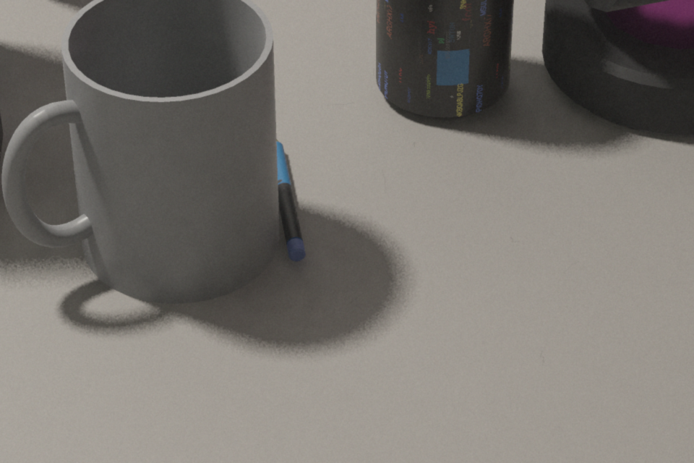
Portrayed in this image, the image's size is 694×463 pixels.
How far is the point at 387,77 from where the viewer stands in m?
1.069

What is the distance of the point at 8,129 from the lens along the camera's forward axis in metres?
1.070

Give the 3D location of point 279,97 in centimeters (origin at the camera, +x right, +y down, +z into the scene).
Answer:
(-3.4, -6.7, 109.0)

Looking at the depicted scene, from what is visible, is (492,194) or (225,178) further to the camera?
(492,194)

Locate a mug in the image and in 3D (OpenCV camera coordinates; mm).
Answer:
(163,158), at (-78, -31, 918)

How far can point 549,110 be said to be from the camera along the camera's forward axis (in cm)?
108.0

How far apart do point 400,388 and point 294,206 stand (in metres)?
0.125

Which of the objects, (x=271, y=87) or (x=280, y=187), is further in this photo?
(x=280, y=187)

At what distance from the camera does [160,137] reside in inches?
35.85

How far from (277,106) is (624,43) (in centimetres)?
17.4

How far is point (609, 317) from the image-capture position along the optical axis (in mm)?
962

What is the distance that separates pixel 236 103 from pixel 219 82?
83 mm

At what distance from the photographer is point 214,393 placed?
92.6cm

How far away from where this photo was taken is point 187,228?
94.3 centimetres

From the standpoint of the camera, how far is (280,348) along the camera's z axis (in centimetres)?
94.8

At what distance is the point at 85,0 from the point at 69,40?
8.92 inches

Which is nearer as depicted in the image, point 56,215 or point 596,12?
point 56,215

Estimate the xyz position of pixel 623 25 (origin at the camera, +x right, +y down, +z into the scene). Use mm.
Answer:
(136, -101, 1070)
